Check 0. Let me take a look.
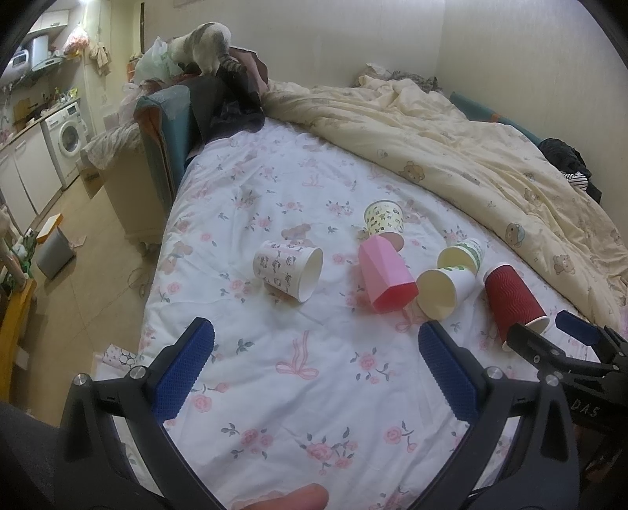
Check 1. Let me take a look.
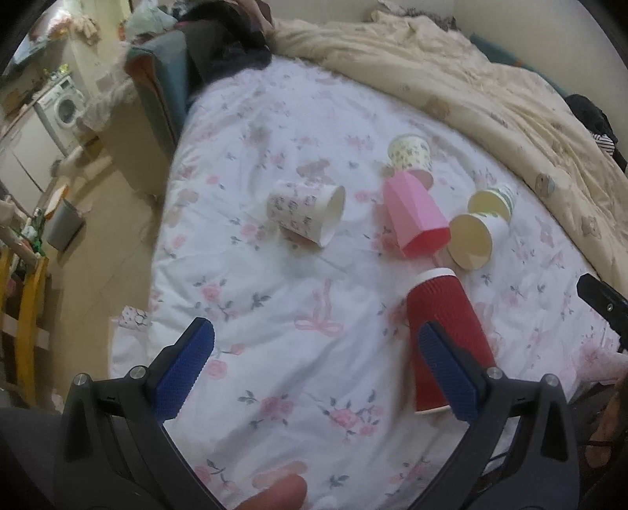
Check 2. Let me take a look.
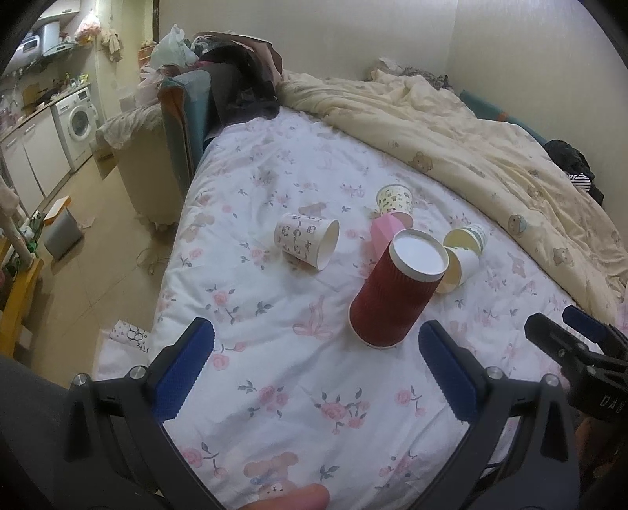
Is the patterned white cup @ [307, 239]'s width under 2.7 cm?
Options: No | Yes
No
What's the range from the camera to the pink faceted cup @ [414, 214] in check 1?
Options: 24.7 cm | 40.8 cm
24.7 cm
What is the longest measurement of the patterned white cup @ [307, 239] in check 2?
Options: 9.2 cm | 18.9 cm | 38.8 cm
9.2 cm
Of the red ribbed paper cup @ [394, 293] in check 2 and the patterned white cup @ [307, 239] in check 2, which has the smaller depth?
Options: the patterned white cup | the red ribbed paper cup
the red ribbed paper cup
